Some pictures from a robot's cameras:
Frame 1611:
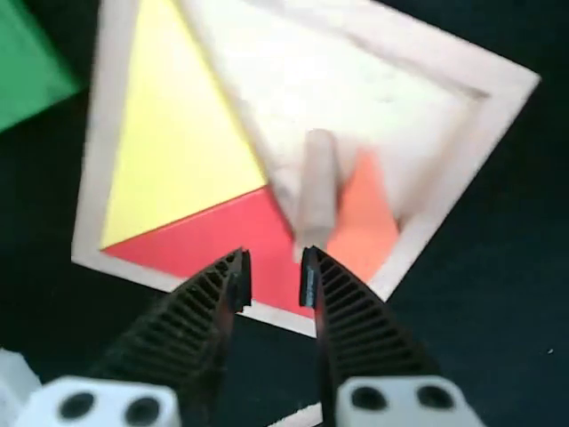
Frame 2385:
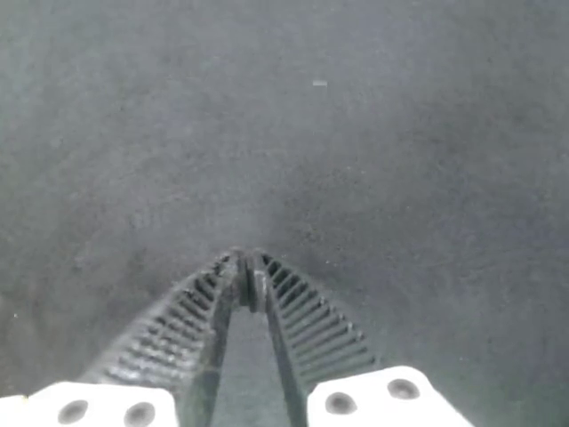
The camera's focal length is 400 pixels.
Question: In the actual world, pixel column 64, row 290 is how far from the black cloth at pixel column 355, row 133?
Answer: 11.5 centimeters

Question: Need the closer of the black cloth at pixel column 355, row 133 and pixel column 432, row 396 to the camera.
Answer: pixel column 432, row 396

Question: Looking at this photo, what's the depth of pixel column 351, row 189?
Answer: 13.4 centimeters

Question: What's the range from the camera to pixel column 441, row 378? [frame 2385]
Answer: 13.5 centimeters

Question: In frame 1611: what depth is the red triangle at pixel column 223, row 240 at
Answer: 14.8 centimeters

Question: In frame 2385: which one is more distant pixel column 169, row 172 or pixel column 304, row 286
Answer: pixel column 169, row 172

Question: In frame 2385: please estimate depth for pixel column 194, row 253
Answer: 13.9 centimeters

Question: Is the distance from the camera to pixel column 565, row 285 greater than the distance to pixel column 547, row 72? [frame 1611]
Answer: yes

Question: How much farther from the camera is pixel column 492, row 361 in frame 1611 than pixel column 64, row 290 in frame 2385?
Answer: 3.7 centimeters

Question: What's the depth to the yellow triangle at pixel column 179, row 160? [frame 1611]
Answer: 13.6 centimeters

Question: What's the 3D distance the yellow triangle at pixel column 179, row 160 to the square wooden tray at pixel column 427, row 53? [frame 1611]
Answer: 8.4 centimeters

